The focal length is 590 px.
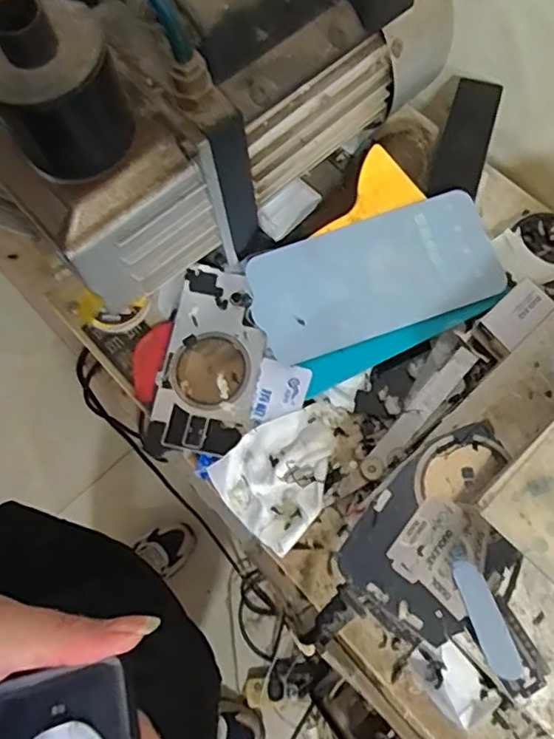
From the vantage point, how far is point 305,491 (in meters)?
0.358

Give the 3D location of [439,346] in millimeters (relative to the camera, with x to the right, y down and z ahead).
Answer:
(106, -15, 387)

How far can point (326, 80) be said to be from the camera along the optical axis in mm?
336

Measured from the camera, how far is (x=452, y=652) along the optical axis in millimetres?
326

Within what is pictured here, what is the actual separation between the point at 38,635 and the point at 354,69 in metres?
0.330

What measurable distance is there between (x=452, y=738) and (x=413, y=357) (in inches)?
8.72

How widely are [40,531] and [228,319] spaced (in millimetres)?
214

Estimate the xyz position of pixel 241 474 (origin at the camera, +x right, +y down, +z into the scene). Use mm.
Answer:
(-22, 67, 373)

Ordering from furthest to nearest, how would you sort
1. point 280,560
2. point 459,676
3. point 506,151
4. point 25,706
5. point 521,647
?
point 506,151 > point 280,560 > point 459,676 > point 521,647 > point 25,706

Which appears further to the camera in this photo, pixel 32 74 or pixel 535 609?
pixel 535 609

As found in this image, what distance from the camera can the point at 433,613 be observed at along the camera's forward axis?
10.58 inches

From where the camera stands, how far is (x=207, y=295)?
40.7 centimetres

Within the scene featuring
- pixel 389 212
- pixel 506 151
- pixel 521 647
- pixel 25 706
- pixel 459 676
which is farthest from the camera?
pixel 506 151

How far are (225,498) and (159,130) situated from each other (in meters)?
0.216

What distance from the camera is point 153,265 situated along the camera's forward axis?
33.9cm

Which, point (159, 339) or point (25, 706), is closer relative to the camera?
point (25, 706)

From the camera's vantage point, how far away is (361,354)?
38.2 cm

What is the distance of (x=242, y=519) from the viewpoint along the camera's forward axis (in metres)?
0.368

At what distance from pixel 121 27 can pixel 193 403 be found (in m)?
0.218

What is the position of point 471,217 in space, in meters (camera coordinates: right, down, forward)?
(0.132, -0.103, 0.400)

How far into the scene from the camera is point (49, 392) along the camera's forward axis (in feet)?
4.987

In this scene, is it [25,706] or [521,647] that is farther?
[521,647]

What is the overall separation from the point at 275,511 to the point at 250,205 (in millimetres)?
192
